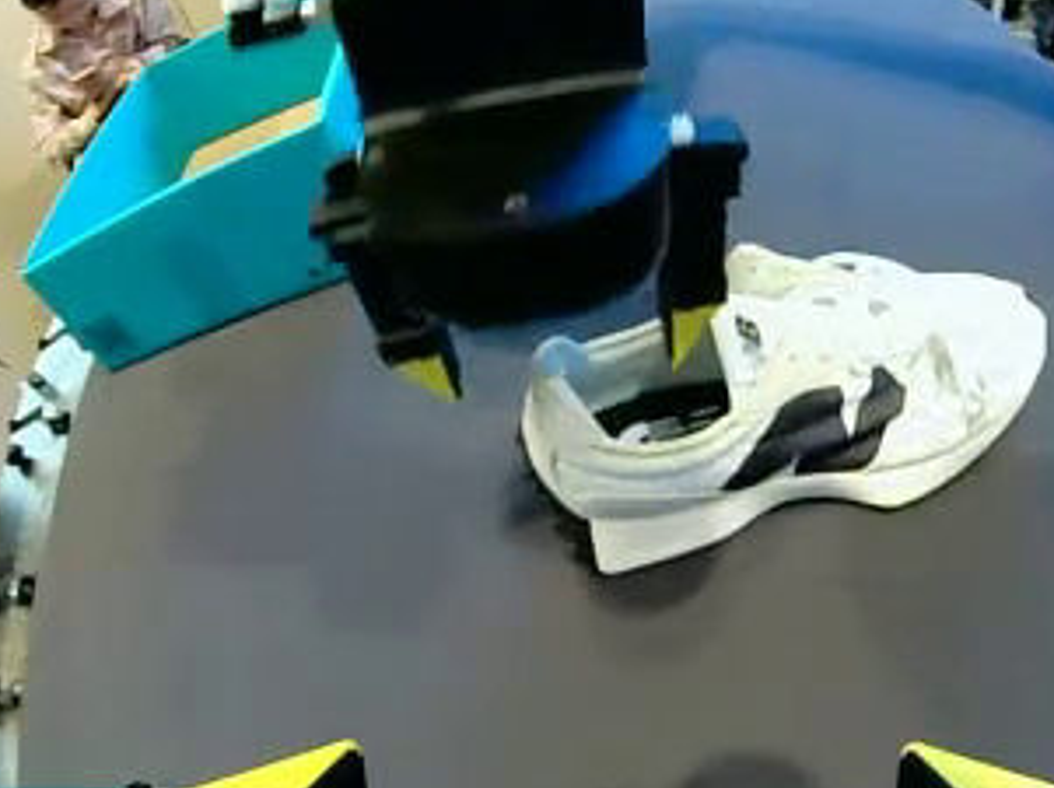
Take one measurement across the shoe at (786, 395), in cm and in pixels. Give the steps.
Physical span ≈ 12.8 cm
Endpoints: (751, 247), (811, 500)
Span in the image = √((811 - 751)² + (500 - 247)²) = 260 px
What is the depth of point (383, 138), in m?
0.149
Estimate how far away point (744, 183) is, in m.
0.522
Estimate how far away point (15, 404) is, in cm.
164.1
